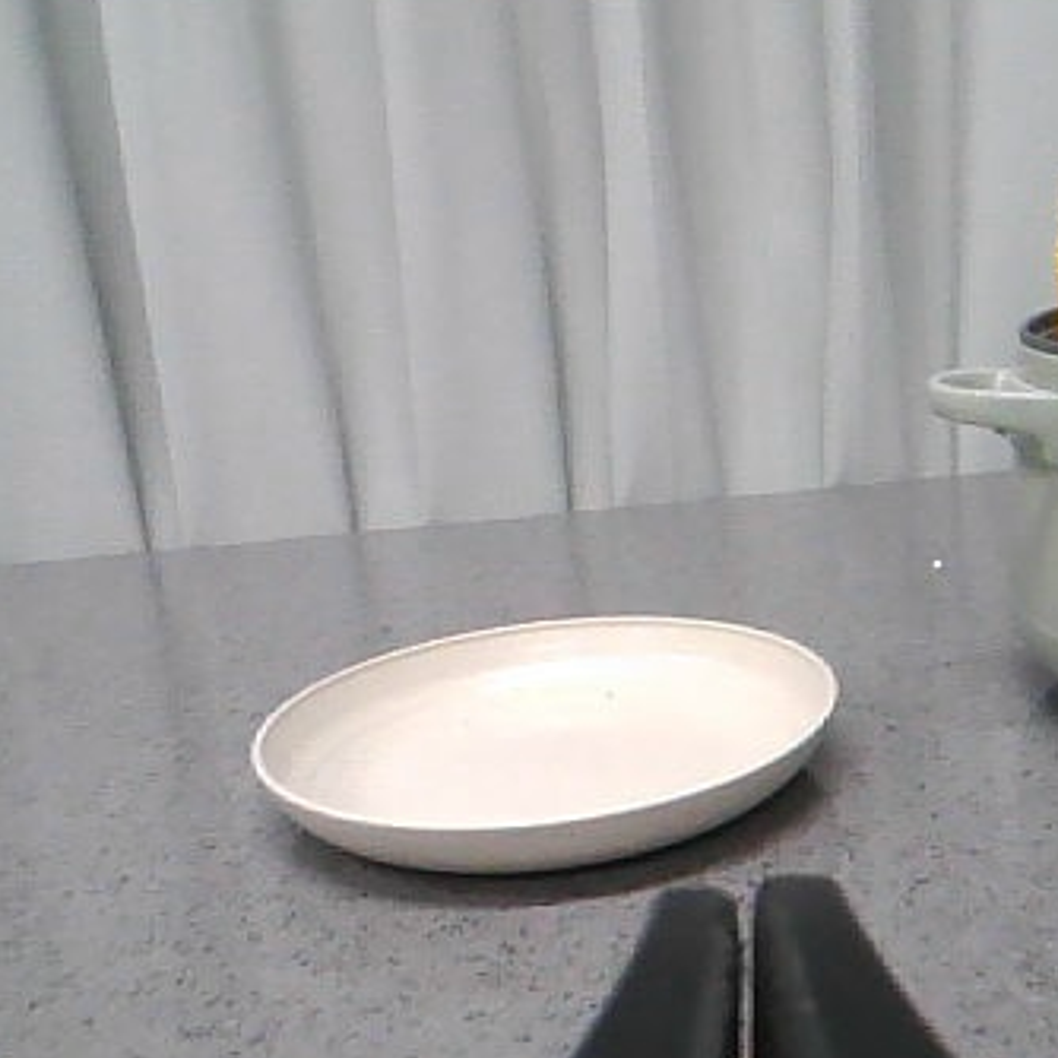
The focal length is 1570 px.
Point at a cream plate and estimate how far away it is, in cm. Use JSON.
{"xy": [546, 733], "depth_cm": 57.0}
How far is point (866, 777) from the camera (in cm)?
52.8
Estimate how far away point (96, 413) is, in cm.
91.2
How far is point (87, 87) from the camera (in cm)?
87.5
